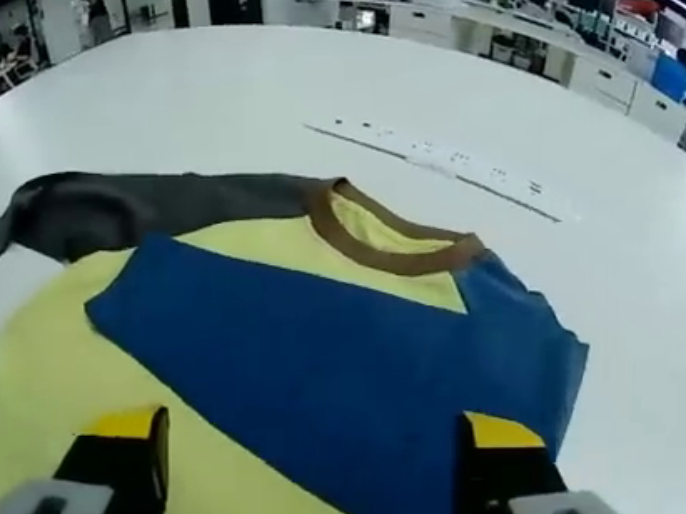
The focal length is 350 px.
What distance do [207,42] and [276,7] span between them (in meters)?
1.895

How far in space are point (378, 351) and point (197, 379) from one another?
0.314 feet

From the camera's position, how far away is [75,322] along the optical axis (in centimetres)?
18.6

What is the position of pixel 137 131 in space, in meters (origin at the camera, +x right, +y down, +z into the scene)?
(-0.275, -0.172, 0.396)

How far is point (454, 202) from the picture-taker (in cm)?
29.9

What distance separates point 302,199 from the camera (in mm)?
282

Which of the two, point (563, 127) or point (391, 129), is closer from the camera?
point (391, 129)

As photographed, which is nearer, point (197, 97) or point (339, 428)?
point (339, 428)

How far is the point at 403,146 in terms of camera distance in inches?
14.19

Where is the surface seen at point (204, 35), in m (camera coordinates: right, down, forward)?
(-0.398, -0.665, 0.842)

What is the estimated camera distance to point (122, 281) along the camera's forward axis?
0.687ft

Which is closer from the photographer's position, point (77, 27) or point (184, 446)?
point (184, 446)

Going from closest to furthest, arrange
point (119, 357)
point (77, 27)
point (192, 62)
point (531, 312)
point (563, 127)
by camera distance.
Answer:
point (119, 357), point (531, 312), point (563, 127), point (192, 62), point (77, 27)

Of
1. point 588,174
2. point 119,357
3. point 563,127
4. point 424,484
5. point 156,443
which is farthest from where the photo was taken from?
point 563,127

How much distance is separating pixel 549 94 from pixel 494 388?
0.644 meters

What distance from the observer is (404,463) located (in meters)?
0.142

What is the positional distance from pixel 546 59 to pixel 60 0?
6.833m

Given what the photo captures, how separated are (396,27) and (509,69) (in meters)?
1.567

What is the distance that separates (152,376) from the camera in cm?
16.5

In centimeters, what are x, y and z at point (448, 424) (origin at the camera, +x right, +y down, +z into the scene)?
(5.4, 8.3, 15.6)

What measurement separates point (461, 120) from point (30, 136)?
2.404 feet

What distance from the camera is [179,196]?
28.7 centimetres

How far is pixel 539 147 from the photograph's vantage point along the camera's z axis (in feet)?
1.266
